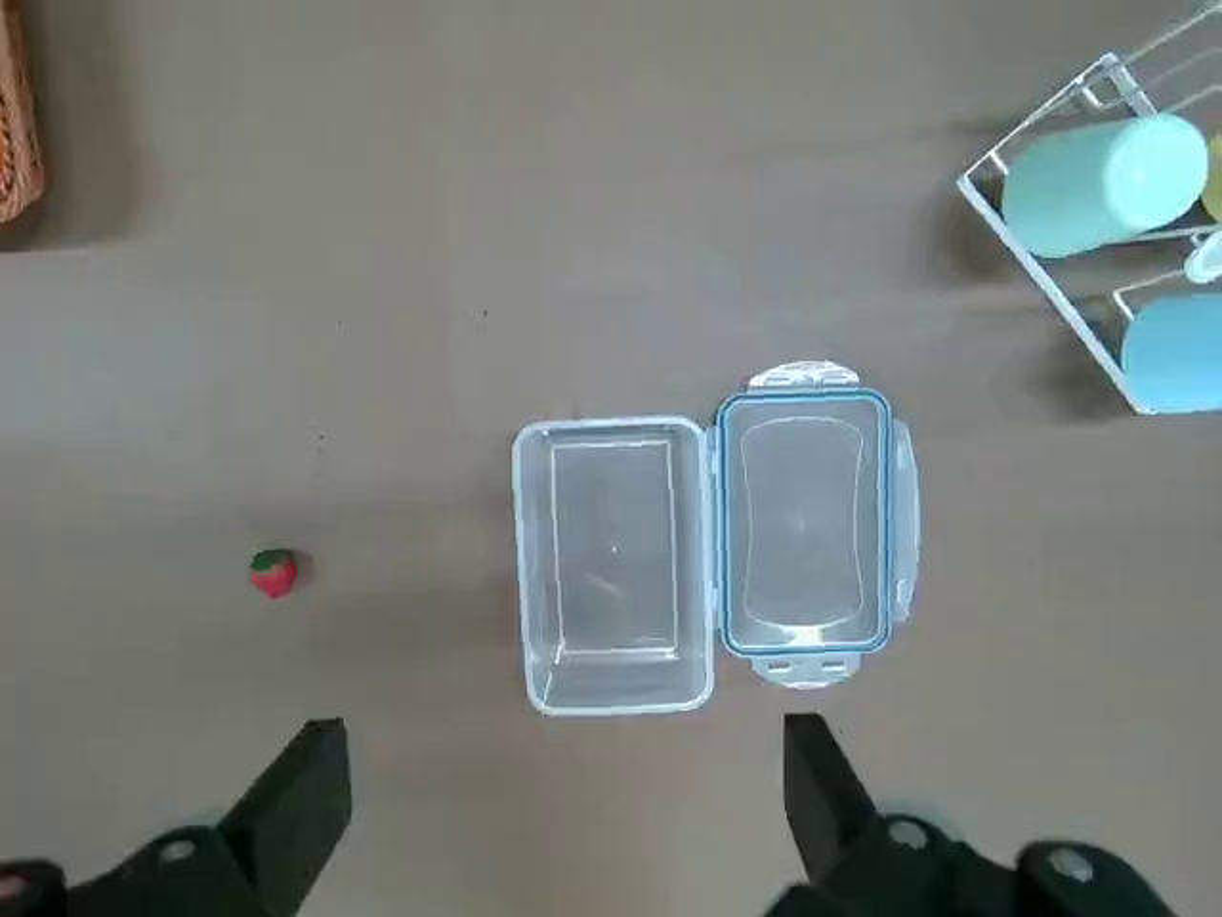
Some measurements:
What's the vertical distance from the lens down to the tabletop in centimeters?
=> Approximately 55 cm
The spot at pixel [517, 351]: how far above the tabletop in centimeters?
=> Approximately 0 cm
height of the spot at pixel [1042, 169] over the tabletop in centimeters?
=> Approximately 11 cm
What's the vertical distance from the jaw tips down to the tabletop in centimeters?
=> Approximately 40 cm
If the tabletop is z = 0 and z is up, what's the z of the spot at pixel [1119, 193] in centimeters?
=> Approximately 16 cm
